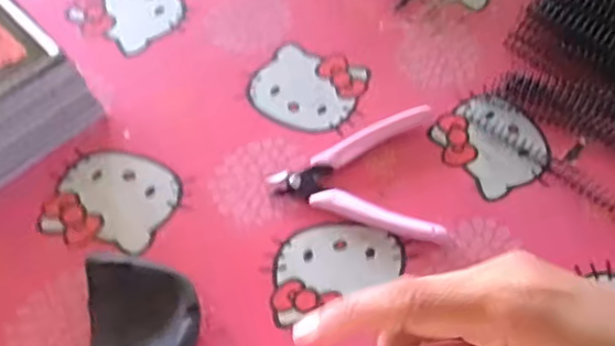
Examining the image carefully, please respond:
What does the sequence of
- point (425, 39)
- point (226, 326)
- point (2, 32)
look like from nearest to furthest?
1. point (226, 326)
2. point (2, 32)
3. point (425, 39)

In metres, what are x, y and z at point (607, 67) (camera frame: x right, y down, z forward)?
(0.221, -0.078, 0.442)

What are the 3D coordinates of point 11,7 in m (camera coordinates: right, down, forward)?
(-0.192, -0.110, 0.457)

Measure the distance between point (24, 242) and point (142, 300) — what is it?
9.7 cm

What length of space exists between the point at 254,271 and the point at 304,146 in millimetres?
97

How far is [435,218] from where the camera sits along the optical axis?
0.424m

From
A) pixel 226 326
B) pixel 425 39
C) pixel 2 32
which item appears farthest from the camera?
pixel 425 39

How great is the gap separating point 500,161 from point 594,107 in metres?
0.082

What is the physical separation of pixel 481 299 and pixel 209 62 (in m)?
0.344

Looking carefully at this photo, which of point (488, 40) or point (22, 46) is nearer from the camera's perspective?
point (22, 46)

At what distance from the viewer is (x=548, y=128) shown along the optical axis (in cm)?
44.8

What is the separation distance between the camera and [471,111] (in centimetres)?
45.8

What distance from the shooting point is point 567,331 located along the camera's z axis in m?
0.199

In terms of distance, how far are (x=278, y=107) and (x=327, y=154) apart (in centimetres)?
5.8

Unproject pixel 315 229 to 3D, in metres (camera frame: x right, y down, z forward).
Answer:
(0.007, 0.038, 0.424)

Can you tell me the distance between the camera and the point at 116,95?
48.8 centimetres

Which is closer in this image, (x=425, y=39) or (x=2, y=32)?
(x=2, y=32)

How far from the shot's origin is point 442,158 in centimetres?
44.4

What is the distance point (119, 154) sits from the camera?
0.463 metres

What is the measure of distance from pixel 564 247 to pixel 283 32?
10.56 inches

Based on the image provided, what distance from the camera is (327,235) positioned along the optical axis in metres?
0.421

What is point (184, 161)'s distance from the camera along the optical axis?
0.459m

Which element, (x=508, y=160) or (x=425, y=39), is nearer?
(x=508, y=160)
